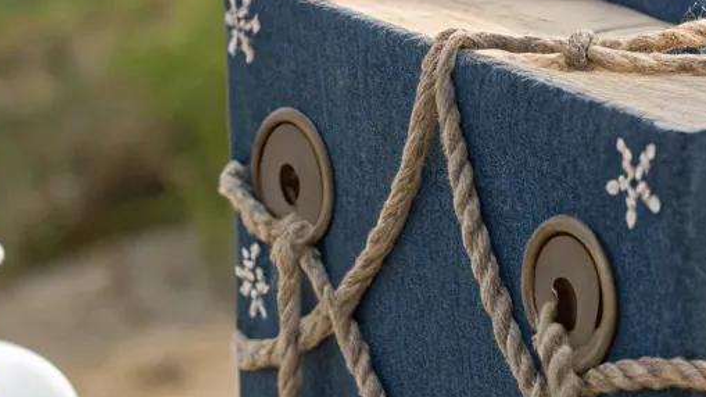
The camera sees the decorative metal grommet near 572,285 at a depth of 66 cm.
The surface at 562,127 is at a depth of 65 cm.
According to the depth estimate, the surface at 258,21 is 74 cm from the camera.
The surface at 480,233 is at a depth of 68 cm.
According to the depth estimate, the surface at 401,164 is 70 cm from the camera.
